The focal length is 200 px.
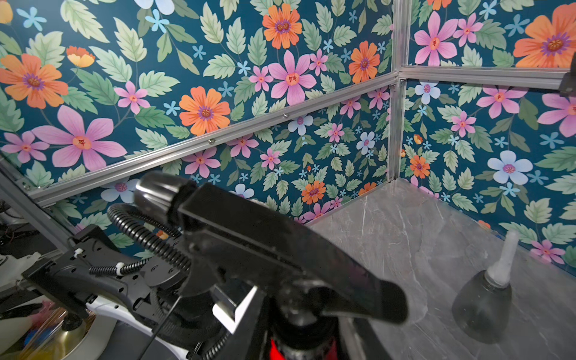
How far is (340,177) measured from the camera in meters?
0.796

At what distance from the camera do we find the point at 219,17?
445mm

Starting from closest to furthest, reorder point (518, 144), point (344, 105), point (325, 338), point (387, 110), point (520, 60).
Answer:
point (325, 338)
point (520, 60)
point (518, 144)
point (344, 105)
point (387, 110)

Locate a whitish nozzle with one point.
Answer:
(505, 259)

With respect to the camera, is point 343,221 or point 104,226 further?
point 343,221

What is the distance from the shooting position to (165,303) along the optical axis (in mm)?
211

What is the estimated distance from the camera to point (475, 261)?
51.7 centimetres

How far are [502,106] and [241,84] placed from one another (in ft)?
2.097

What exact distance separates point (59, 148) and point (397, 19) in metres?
0.911

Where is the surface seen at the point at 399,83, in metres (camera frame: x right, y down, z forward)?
(0.355, -0.298, 0.702)

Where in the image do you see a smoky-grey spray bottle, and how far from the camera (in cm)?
(481, 305), 38.0 cm

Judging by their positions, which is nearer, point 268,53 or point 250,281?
point 250,281

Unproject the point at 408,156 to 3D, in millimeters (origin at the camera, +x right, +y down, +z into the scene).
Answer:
(438, -69, 801)

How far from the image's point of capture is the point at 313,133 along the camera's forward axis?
2.191 feet

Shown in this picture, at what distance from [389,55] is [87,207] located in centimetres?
93.4

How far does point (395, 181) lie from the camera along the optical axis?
2.682ft

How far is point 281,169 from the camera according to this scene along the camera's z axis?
672 mm

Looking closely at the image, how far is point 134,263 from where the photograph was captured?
0.835 ft

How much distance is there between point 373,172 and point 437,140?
0.259m
